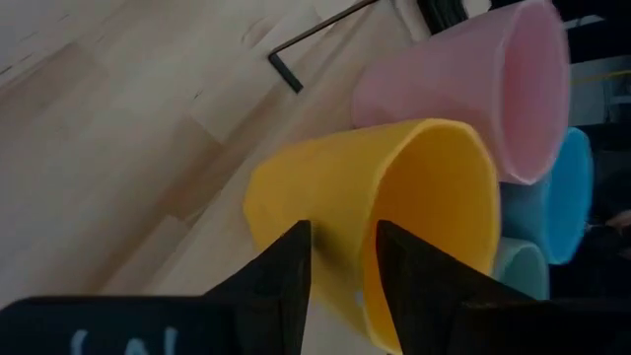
How long would a straight line from the surface at [80, 57] to the surface at [130, 122] be? -> roughly 6 centimeters
Quick one: depth of the surface at [80, 57]? -> roughly 24 centimeters
The surface at [111, 126] closer than 48 centimeters to the lens? Write 1 for yes and 0 for no. -> 1
Need the camera-distance difference: the surface at [585, 15] minus the surface at [499, 96]. -> roughly 23 centimeters
